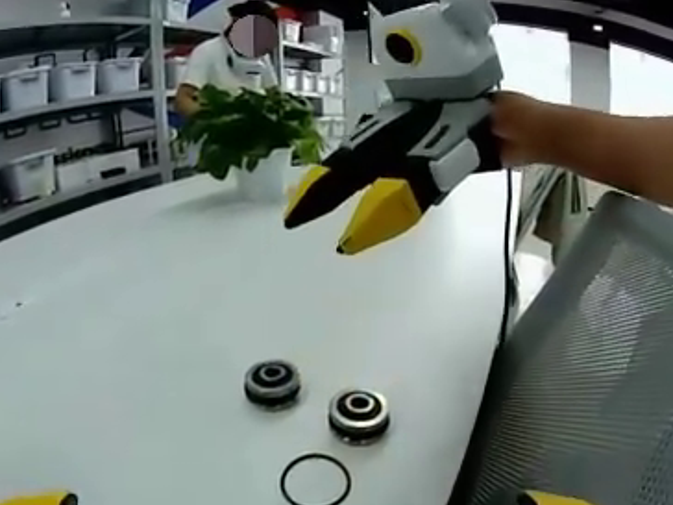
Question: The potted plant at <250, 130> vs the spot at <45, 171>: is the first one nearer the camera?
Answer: yes

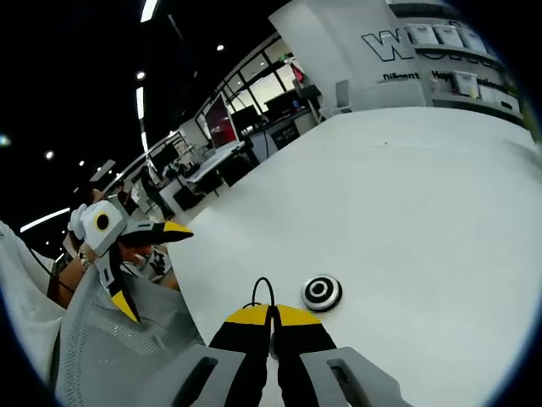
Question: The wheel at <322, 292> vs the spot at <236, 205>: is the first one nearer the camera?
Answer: yes

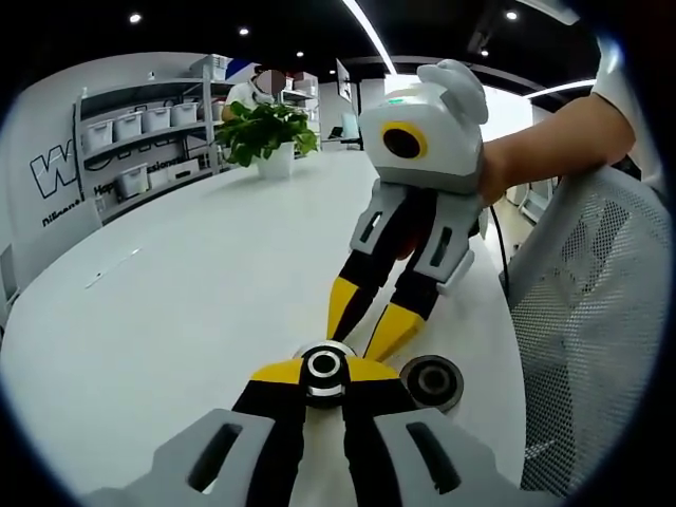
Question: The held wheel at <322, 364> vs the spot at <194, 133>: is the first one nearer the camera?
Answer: yes

